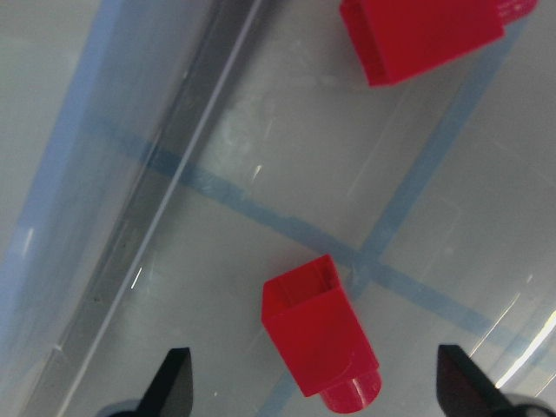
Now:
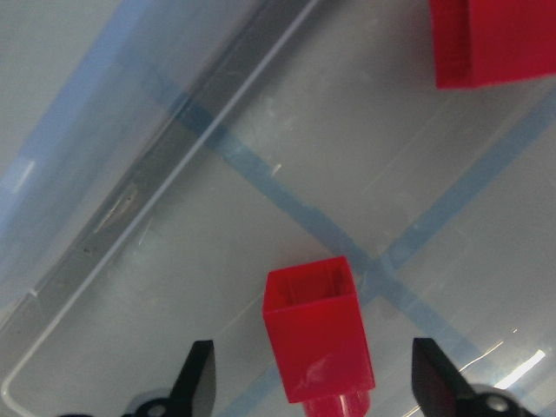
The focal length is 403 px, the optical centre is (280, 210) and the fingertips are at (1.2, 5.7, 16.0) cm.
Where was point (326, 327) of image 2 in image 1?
[321, 321]
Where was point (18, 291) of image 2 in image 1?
[43, 349]
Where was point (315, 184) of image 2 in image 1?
[286, 195]
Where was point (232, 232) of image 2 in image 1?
[223, 254]
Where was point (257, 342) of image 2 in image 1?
[270, 348]
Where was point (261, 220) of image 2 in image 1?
[247, 238]
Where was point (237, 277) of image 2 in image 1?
[237, 294]
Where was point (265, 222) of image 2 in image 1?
[250, 239]
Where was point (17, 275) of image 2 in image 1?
[39, 336]
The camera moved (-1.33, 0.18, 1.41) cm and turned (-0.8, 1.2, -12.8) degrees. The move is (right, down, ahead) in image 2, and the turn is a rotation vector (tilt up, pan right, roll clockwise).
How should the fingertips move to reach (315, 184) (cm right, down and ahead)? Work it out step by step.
Same point in image 1: (286, 195)
Lens distortion: small
Corrected for the turn = (286, 195) rotated by (0.8, -1.2, 12.8) degrees = (281, 190)
Parallax in x = 281 - 315 = -34 px
Pixels from centre = 281 - 280 = 1 px
Depth = (focal length * move right - pixels from centre * move ahead) / parallax = (403 * (-1.33) - 1 * 1.41) / (-34) = (-535.99 - 1.41) / (-34) = -537.4 / (-34) = 15.8 cm
Right of the camera = (x - centre x) * depth / focal length = (315 - 280) * 15.8 / 403 = 1.4 cm
Down from the camera = (y - centre y) * depth / focal length = (184 - 210) * 15.8 / 403 = -1.0 cm
From the fingertips = (right, down, depth) - fingertips = (1.4, -1.0, 15.8) - (1.2, 5.7, 16.0) = (0.2, -6.7, -0.2) cm
Would the fingertips close on that exact spot? no
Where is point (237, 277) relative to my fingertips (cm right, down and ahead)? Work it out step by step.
Same point in image 1: (237, 294)
Lens distortion: small
Corrected for the turn = (237, 294) rotated by (0.8, -1.2, 12.8) degrees = (212, 276)
Parallax in x = 212 - 237 = -25 px
Pixels from centre = 212 - 280 = -68 px
Depth = (focal length * move right - pixels from centre * move ahead) / parallax = (403 * (-1.33) - (-68) * 1.41) / (-25) = (-535.99 - (-95.88)) / (-25) = -440.11 / (-25) = 17.6 cm
Right of the camera = (x - centre x) * depth / focal length = (237 - 280) * 17.6 / 403 = -1.9 cm
Down from the camera = (y - centre y) * depth / focal length = (277 - 210) * 17.6 / 403 = 2.9 cm
From the fingertips = (right, down, depth) - fingertips = (-1.9, 2.9, 17.6) - (1.2, 5.7, 16.0) = (-3.1, -2.8, 1.6) cm
Would the fingertips close on that exact spot? no
